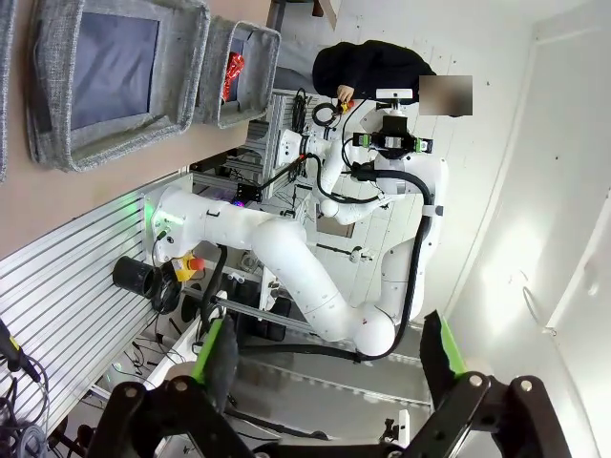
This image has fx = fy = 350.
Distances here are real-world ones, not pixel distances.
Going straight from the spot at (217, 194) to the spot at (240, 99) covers 1.54 meters.
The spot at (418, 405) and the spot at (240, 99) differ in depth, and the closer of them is the spot at (240, 99).
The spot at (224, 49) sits 0.55 meters from the camera.
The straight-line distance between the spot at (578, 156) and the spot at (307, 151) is 1.92 meters.
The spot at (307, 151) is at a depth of 2.05 meters.
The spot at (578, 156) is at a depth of 1.87 meters.
